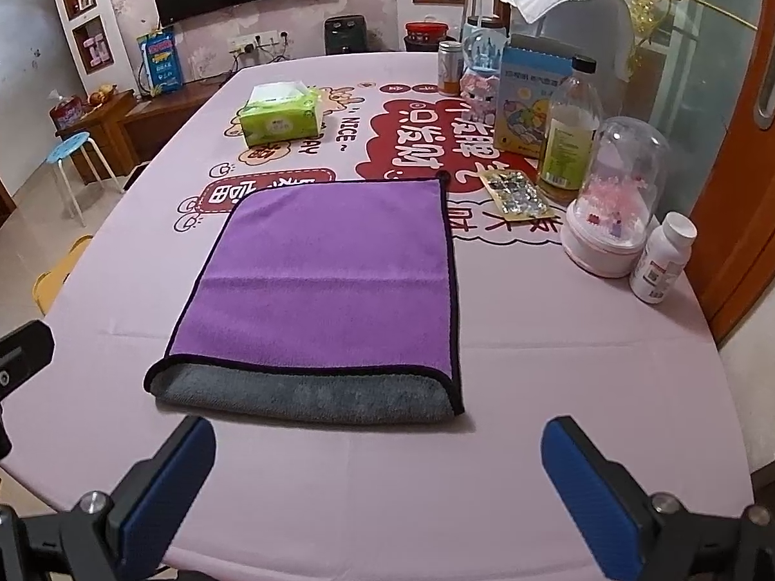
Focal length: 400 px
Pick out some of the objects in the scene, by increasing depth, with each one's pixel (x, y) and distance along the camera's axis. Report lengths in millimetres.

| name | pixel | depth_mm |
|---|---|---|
| white pill bottle | [665, 255] | 328 |
| glass bottle | [576, 111] | 399 |
| purple towel | [335, 302] | 404 |
| blue cardboard box | [532, 67] | 456 |
| green tissue box | [273, 112] | 594 |
| beverage can | [450, 52] | 658 |
| blue plastic stool | [78, 141] | 1629 |
| black speaker | [347, 34] | 1730 |
| blue cardboard box | [158, 51] | 1886 |

